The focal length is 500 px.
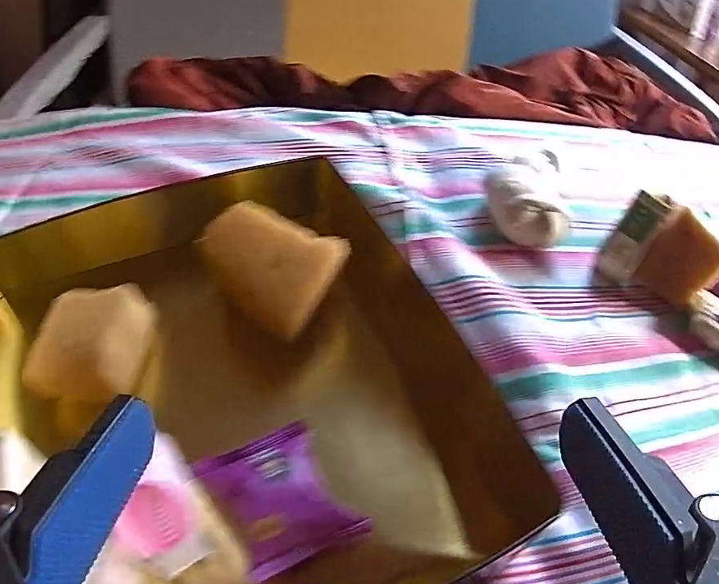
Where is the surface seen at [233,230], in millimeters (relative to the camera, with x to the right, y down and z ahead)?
(-74, -35, 284)

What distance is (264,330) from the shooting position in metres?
0.301

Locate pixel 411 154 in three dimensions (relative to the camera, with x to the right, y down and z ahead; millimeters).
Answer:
(49, -129, 454)

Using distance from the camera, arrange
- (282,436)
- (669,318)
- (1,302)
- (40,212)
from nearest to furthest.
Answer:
(282,436) → (1,302) → (669,318) → (40,212)

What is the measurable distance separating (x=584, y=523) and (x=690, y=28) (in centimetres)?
141.3

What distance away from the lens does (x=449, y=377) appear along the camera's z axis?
0.256m

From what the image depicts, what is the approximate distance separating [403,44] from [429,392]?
848 millimetres

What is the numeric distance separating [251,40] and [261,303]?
0.805m

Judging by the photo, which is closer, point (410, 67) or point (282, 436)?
point (282, 436)

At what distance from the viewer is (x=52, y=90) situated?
61.3 centimetres

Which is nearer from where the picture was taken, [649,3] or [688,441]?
[688,441]

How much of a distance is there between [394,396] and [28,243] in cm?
26.2

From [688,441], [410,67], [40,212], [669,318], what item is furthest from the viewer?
[410,67]

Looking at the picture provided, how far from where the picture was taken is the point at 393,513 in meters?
0.230

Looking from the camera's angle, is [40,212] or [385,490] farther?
[40,212]

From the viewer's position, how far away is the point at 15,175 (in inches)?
15.78

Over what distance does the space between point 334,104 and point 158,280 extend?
0.313 metres

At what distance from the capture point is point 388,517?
0.228 metres

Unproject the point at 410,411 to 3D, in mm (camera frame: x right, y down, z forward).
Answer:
(28, 66, 270)

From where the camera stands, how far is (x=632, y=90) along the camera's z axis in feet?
2.364

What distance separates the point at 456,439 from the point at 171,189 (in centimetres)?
23.8

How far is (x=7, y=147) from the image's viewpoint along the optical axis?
433mm

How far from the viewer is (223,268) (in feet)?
0.915
